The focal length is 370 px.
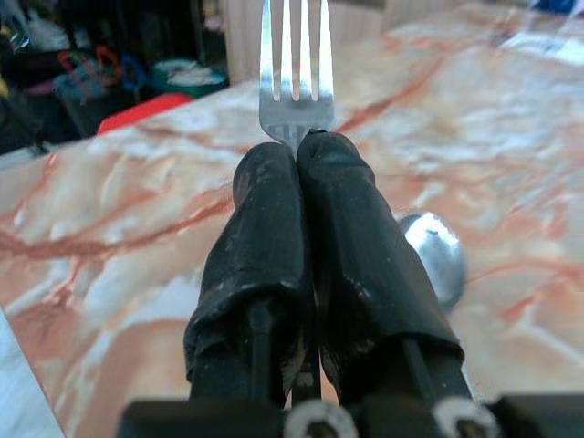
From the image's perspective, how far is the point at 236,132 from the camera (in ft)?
1.03

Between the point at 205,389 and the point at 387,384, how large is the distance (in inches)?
1.34

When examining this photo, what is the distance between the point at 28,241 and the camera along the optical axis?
0.22m

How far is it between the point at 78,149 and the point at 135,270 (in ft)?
0.50

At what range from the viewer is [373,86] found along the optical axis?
1.292 feet

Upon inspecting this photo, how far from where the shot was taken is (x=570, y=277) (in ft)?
0.65

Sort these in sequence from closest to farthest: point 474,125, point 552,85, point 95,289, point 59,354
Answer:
point 59,354 < point 95,289 < point 474,125 < point 552,85

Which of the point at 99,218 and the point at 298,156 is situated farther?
the point at 99,218

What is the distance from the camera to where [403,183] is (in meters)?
0.26

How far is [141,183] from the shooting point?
0.850ft

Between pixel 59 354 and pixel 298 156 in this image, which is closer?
pixel 298 156

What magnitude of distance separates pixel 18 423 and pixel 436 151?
30.3 centimetres

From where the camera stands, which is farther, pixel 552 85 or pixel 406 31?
pixel 406 31

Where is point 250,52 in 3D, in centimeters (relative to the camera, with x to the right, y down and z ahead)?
(-11.4, -48.3, 109.6)

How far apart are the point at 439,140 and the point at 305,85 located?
232 mm

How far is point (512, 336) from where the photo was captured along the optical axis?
0.17 meters

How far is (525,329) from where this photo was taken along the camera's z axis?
0.571 feet

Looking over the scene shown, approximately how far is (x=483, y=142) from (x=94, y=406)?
324 millimetres

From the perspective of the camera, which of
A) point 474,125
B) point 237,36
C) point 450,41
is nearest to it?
point 474,125

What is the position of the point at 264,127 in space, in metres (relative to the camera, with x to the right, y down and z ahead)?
(-0.007, -0.026, 0.110)

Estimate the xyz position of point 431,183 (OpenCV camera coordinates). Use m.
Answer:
(0.103, -0.021, 0.263)

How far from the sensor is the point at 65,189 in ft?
0.84
